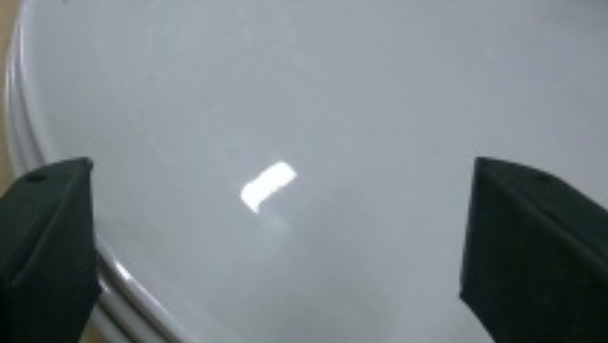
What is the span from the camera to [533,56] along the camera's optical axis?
0.217 m

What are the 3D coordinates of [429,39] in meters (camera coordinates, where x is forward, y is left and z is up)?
(0.207, -0.039, 0.042)

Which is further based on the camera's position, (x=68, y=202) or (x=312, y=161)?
(x=312, y=161)

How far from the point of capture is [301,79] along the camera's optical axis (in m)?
0.174

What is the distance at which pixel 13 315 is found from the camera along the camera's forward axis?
0.064 meters

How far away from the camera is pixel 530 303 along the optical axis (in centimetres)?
8.1

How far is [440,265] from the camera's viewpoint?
0.139m

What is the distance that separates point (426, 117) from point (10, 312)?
13.9cm

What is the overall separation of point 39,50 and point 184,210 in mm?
50

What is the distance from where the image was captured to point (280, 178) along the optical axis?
145mm

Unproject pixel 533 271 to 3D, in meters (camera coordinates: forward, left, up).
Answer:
(0.081, -0.028, -0.012)

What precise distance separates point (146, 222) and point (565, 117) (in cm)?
14.2

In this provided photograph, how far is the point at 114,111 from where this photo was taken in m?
0.139

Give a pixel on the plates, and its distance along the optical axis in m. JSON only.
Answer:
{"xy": [373, 74], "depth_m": 0.187}

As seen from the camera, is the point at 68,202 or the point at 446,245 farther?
the point at 446,245

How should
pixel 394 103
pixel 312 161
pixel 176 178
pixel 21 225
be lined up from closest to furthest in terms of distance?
pixel 21 225 → pixel 176 178 → pixel 312 161 → pixel 394 103

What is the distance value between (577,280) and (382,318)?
0.173 feet

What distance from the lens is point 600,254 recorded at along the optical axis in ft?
0.235
